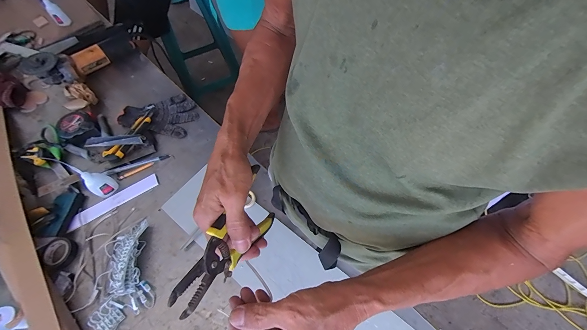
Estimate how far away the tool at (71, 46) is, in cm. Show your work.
Edge pixels: (22, 73), (144, 28)
Physical size across the view ~ 37.2 cm
Apparent size = sqrt((144 - 22)**2 + (73 - 28)**2) = 130 px
Focal length ~ 260 px
Distance = focal length * physical size / apparent size = 260 * 37.2 / 130 = 74.4 cm
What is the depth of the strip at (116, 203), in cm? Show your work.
Edge pixels: (69, 225), (157, 178)
Physical size across the view ~ 22.2 cm
Apparent size = sqrt((157 - 69)**2 + (225 - 178)**2) = 100 px
Distance = focal length * physical size / apparent size = 260 * 22.2 / 100 = 57.7 cm
